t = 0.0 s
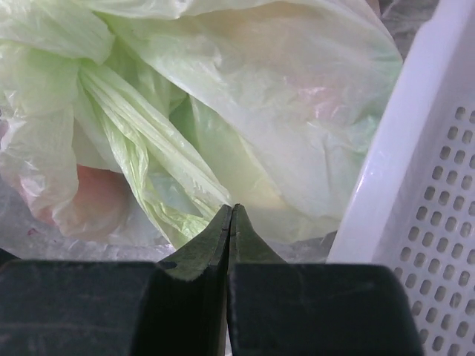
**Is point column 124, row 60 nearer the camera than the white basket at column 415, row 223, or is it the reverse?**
point column 124, row 60

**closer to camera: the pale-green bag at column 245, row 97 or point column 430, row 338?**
pale-green bag at column 245, row 97

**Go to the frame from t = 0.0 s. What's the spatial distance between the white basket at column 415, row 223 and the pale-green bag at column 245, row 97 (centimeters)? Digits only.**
15.7

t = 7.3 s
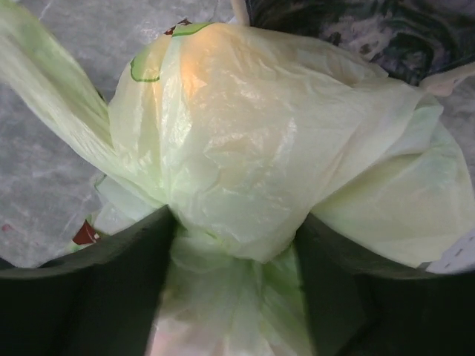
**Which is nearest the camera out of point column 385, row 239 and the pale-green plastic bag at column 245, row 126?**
pale-green plastic bag at column 245, row 126

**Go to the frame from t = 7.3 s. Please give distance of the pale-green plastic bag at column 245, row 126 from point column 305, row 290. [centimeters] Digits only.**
7.2

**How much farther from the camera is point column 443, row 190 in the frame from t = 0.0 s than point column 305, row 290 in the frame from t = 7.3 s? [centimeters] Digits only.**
8.5

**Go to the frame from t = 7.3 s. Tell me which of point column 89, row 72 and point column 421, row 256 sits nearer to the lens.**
point column 421, row 256

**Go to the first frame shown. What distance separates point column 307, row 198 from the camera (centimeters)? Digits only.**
15.0

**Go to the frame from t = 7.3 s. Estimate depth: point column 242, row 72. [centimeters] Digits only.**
11.7

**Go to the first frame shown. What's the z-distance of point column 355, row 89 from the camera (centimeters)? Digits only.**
15.4

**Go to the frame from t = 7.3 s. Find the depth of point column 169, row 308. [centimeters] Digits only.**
12.2

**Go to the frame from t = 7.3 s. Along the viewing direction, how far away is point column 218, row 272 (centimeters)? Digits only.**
12.3

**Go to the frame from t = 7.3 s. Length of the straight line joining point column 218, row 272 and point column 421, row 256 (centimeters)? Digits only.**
9.6

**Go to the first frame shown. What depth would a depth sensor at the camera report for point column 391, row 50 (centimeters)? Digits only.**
15.1

